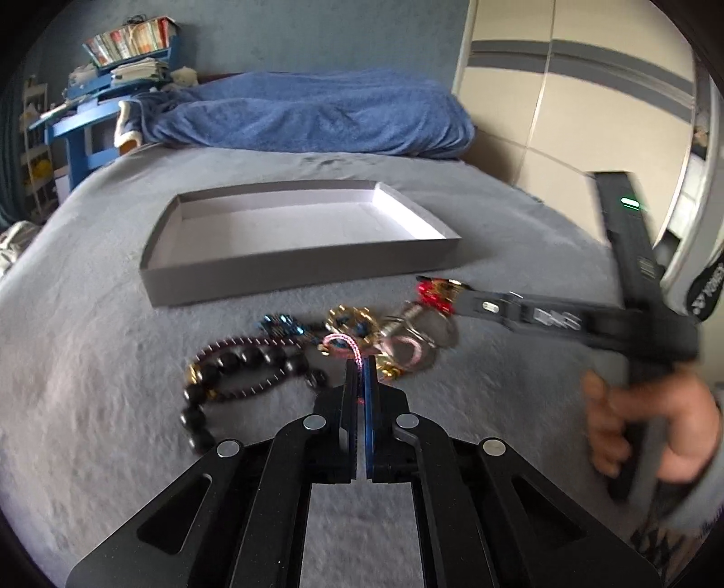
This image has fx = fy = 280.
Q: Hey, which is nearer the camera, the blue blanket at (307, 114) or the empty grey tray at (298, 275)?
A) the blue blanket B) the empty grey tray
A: B) the empty grey tray
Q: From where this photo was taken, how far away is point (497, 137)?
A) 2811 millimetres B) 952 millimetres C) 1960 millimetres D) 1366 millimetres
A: D) 1366 millimetres
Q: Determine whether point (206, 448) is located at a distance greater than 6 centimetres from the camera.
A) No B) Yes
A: B) Yes
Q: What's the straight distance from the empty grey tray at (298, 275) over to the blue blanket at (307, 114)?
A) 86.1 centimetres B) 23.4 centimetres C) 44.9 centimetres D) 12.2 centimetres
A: A) 86.1 centimetres
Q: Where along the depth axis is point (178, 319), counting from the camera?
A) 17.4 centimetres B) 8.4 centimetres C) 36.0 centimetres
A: A) 17.4 centimetres
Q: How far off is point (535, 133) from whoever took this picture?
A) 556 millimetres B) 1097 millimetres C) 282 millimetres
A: B) 1097 millimetres
